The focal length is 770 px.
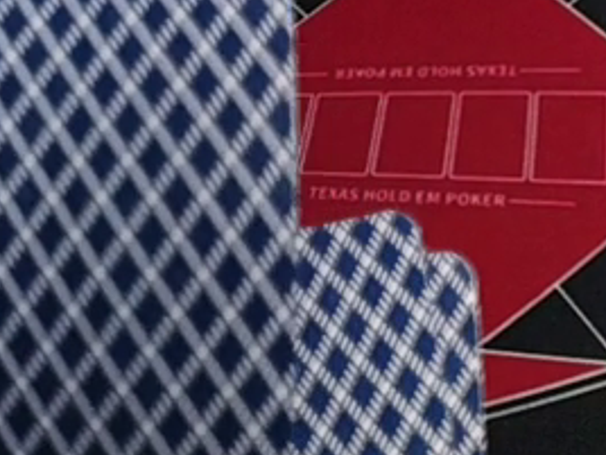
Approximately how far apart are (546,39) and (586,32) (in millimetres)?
21

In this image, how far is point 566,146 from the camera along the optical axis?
0.332 metres

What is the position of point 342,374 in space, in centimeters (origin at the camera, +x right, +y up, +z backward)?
(0.4, -1.3, -6.7)

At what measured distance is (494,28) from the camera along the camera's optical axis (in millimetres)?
370

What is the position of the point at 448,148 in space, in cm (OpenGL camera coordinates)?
(6.8, 3.5, -35.2)

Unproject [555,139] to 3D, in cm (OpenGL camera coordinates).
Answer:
(11.4, 3.8, -33.4)

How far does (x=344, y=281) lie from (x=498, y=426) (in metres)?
0.246

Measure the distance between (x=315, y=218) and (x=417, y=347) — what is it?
0.958 ft

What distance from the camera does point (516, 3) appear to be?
0.372m

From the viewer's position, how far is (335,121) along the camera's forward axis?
38.1 centimetres

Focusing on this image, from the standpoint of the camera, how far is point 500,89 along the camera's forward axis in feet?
1.165

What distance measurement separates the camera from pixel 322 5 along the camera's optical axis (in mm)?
415

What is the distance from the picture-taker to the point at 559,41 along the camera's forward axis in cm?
35.4

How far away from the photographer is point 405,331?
6.9 cm

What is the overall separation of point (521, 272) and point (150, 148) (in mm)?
282

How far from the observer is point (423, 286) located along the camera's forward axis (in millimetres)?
70

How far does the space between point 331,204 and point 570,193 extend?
0.362ft
